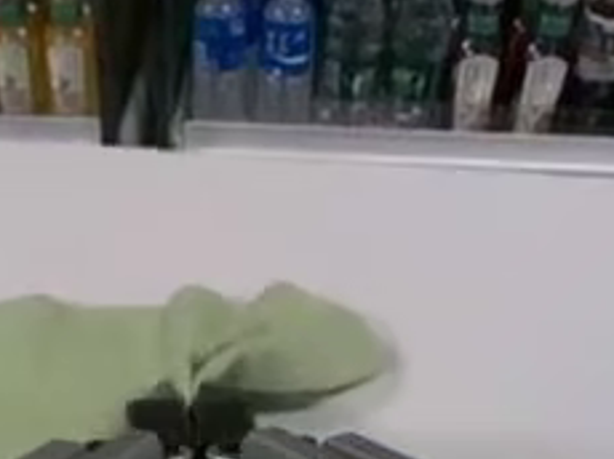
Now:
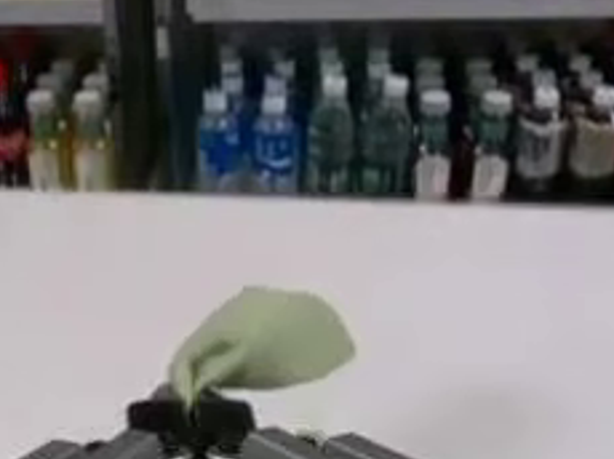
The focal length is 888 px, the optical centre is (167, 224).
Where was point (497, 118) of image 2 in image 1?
[559, 10]
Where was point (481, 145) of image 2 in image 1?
[537, 42]
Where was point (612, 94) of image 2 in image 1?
out of view
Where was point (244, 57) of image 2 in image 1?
out of view
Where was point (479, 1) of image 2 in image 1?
out of view
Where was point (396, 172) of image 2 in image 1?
[432, 73]
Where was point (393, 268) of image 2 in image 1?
[595, 310]
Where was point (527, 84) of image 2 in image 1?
out of view
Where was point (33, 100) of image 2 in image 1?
out of view
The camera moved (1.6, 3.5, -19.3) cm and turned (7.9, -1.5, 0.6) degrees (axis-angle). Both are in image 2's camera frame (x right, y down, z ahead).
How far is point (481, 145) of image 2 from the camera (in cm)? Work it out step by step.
Same point in image 1: (537, 42)
Lens distortion: small
Without the rotation = (537, 42) rotated by (-7.9, 1.5, -0.6) degrees = (556, 162)
Disparity in x = 556 − 481 = 75 px
Pixels from centre = 556 − 167 = 389 px
Depth = (focal length × move right − pixels from centre × move ahead) / disparity = (888 × 1.6 − 389 × (-19.3)) / 75 = (1420.8 − (-7507.7)) / 75 = 8928.5 / 75 = 119.0 cm
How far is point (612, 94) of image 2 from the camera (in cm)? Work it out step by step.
Same point in image 1: out of view, so can't triangulate
Depth by eye ≈ 113.3 cm
